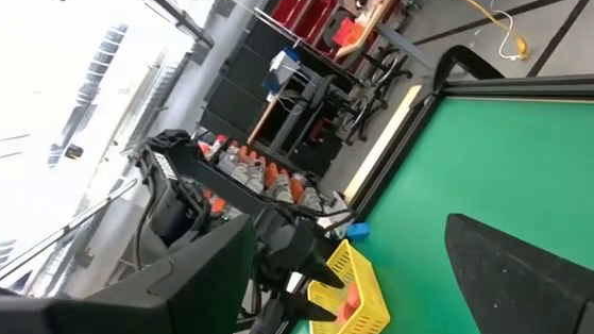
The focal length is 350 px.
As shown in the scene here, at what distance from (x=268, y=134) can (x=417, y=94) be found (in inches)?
130.02

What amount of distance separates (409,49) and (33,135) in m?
3.48

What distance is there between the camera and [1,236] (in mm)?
3542

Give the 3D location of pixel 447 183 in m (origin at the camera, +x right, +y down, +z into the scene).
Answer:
(0.212, 0.023, 0.470)

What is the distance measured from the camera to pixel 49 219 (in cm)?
394.4

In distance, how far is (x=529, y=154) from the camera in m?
0.36

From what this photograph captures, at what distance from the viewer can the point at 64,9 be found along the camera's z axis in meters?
2.98

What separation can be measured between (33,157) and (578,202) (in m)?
4.28

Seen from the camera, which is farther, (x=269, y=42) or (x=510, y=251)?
(x=269, y=42)

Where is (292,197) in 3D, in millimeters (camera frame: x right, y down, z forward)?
(-31, 256, 2898)

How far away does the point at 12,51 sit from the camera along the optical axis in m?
2.79

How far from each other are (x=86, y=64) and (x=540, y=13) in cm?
379.5

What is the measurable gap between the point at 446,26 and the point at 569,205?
3.15 m

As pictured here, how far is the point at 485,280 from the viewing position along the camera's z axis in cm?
8.2

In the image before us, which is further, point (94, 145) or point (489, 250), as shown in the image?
point (94, 145)

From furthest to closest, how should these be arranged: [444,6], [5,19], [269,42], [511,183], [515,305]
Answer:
[269,42]
[444,6]
[5,19]
[511,183]
[515,305]

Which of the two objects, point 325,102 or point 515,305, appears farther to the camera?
point 325,102

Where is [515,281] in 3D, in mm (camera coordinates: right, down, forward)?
(47, 25, 71)

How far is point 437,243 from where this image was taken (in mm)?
428

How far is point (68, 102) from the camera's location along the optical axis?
3520mm

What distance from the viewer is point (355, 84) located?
12.170ft

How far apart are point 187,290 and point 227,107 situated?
13.624 ft

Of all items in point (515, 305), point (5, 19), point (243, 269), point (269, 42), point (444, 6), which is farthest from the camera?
point (269, 42)
